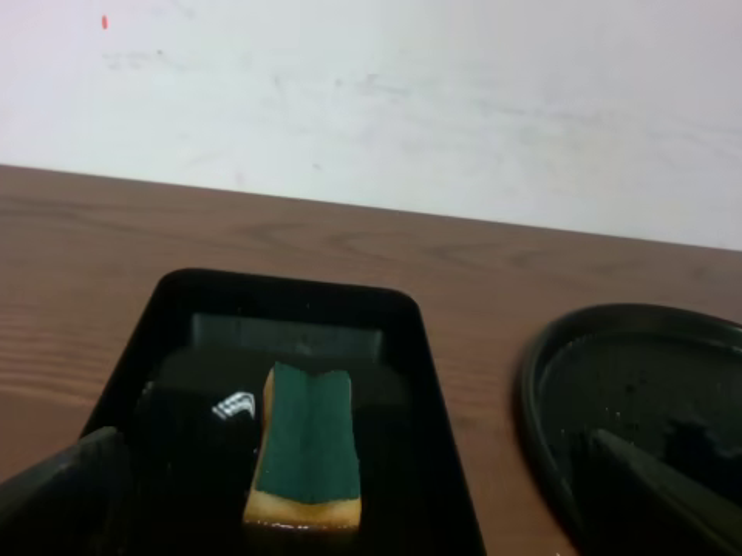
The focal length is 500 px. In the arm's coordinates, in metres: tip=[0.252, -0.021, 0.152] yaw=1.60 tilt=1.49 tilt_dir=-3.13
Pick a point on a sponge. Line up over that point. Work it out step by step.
Sponge: pixel (306, 476)
Spot straight below the gripper: below the image
Error right in the image ≈ 0.000 m
Error up in the image ≈ 0.101 m
Image right, in the arm's axes = (cos(yaw), sin(yaw)) = (cos(1.60), sin(1.60)) = (-0.029, 1.000)
Image up, in the arm's axes = (-sin(yaw), cos(yaw)) = (-1.000, -0.029)
Move = error right × image right + error up × image up = 0.000 × (-0.029, 1.000) + 0.101 × (-1.000, -0.029) = (-0.101, -0.003) m
Goal = tip + move = (0.252, -0.021) + (-0.101, -0.003) = (0.151, -0.024) m
Length of the move = √((-0.101)² + (-0.003)²) = 0.101 m
Lined up before moving (within 0.02 m)? 0.101 ≥ 0.02, so no
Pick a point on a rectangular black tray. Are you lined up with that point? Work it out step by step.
Rectangular black tray: pixel (228, 323)
Spot straight below the gripper: below the image
Error right in the image ≈ -0.069 m
Error up in the image ≈ 0.241 m
Image right, in the arm's axes = (cos(yaw), sin(yaw)) = (cos(1.60), sin(1.60)) = (-0.029, 1.000)
Image up, in the arm's axes = (-sin(yaw), cos(yaw)) = (-1.000, -0.029)
Move = error right × image right + error up × image up = -0.069 × (-0.029, 1.000) + 0.241 × (-1.000, -0.029) = (-0.239, -0.076) m
Goal = tip + move = (0.252, -0.021) + (-0.239, -0.076) = (0.013, -0.097) m
Length of the move = √((-0.239)² + (-0.076)²) = 0.251 m
Lined up (within 0.02 m)? 0.251 ≥ 0.02, so no
